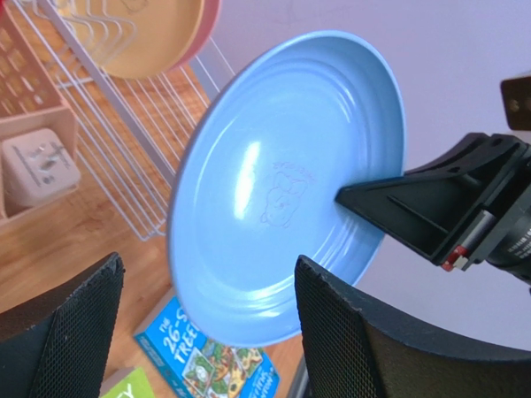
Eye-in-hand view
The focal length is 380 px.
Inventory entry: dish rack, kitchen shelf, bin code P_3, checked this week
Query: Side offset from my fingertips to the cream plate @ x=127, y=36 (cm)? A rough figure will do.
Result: 11 centimetres left
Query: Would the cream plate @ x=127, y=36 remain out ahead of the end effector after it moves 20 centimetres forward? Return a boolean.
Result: True
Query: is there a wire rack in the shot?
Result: Yes, there is.
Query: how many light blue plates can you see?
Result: There is one light blue plate.
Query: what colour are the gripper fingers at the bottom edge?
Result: They are black.
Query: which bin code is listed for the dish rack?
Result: P_3
